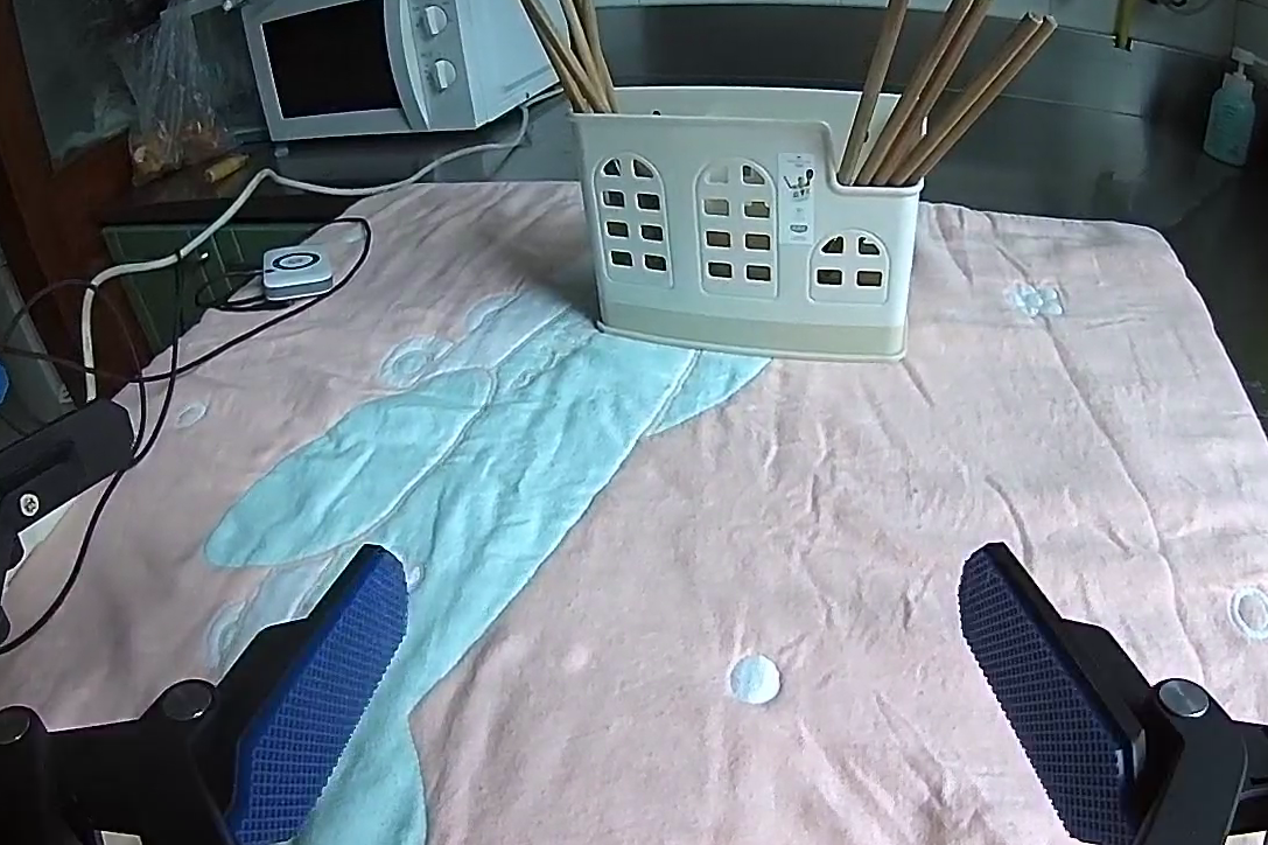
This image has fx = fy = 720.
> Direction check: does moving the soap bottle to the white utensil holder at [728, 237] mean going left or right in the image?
Left.
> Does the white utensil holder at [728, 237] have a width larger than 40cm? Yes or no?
No.
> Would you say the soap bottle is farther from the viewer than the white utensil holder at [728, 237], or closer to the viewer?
Farther.
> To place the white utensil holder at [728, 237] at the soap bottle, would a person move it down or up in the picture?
Up.
